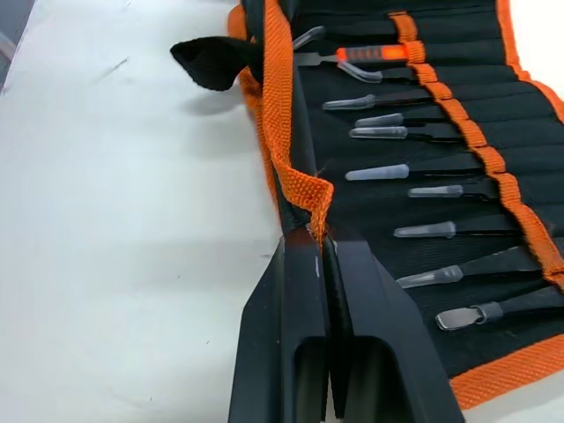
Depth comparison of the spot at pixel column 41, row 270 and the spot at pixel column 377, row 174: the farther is the spot at pixel column 377, row 174.
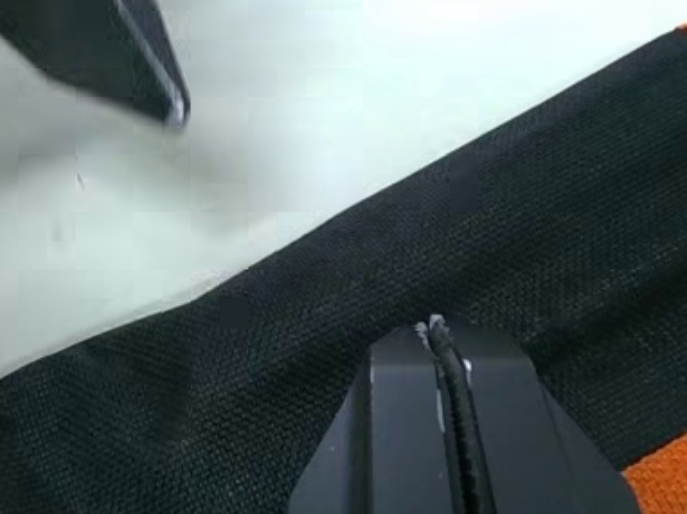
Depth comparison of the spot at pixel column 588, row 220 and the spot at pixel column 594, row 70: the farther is the spot at pixel column 594, row 70.
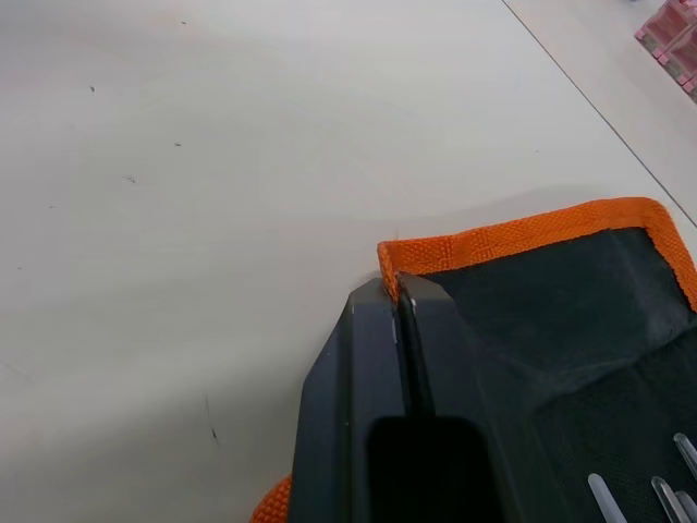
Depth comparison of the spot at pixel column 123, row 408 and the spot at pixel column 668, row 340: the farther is the spot at pixel column 668, row 340.
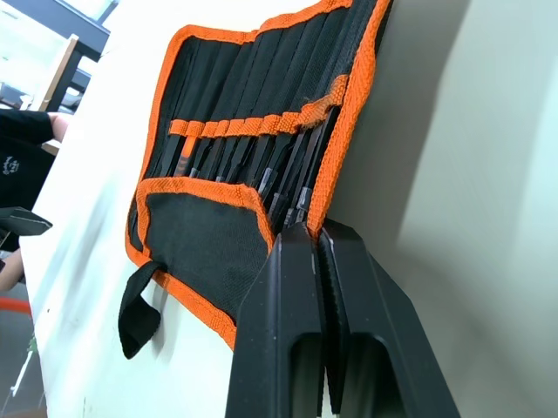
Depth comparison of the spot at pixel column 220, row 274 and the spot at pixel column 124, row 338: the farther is the spot at pixel column 124, row 338.
